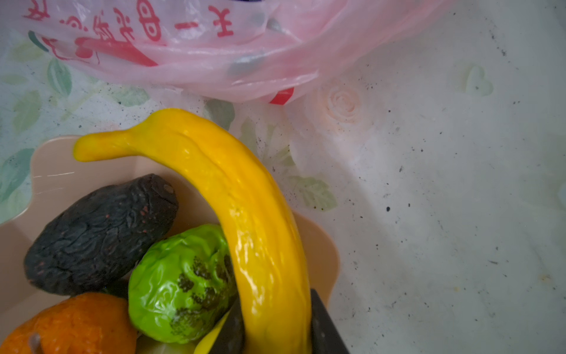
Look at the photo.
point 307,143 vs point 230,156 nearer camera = Point 230,156.
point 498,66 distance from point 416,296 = 25.6cm.
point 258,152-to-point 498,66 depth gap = 3.0cm.
